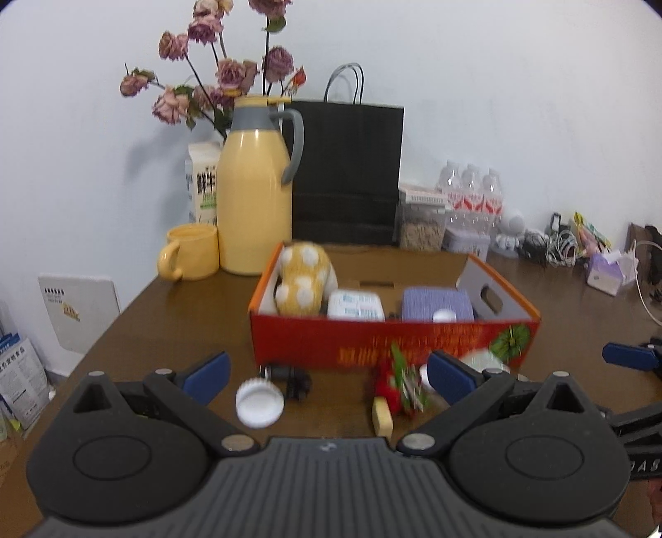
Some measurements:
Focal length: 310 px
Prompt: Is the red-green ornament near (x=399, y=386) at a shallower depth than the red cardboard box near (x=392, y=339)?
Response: yes

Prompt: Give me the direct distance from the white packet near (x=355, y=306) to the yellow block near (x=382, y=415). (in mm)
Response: ~131 mm

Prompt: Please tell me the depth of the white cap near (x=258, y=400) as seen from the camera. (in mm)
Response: ~248 mm

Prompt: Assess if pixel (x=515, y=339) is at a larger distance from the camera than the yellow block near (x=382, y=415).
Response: yes

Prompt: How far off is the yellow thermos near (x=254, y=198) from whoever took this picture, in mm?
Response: ~490 mm

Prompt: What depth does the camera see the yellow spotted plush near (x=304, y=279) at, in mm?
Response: ~368 mm

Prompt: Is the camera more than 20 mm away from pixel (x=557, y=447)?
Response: yes

